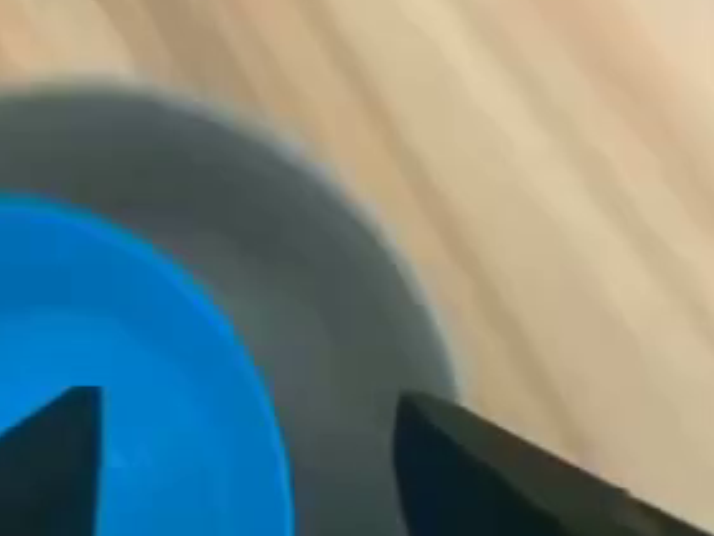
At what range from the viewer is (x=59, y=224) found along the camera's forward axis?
148mm

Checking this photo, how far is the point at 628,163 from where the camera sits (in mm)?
221

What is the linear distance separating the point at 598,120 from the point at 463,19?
0.043 meters

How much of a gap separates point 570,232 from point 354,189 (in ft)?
0.175

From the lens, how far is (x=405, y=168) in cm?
21.9

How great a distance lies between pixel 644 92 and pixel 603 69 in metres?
0.011

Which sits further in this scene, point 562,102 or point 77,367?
point 562,102

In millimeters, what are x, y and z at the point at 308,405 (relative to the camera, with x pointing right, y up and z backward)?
(-12, -33, -199)

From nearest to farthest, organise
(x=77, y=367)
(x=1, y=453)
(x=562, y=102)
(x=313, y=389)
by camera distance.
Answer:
(x=1, y=453) < (x=77, y=367) < (x=313, y=389) < (x=562, y=102)

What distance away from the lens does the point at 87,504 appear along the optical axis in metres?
0.091

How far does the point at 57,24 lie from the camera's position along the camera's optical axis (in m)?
0.225

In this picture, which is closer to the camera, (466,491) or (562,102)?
(466,491)

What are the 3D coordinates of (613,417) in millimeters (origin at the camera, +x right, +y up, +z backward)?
(58, -35, -207)

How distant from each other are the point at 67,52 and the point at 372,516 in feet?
0.488

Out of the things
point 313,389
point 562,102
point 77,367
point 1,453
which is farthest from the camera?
point 562,102

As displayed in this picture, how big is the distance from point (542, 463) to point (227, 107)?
15.7 cm

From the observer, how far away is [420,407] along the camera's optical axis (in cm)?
10.1

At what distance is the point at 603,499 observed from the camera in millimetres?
79

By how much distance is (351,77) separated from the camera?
0.734 ft

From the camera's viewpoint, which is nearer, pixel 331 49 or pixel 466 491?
pixel 466 491

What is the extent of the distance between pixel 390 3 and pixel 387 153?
0.043 m

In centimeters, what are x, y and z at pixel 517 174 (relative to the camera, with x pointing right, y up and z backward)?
(3.9, 2.3, -21.9)

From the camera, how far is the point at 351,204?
0.677 ft
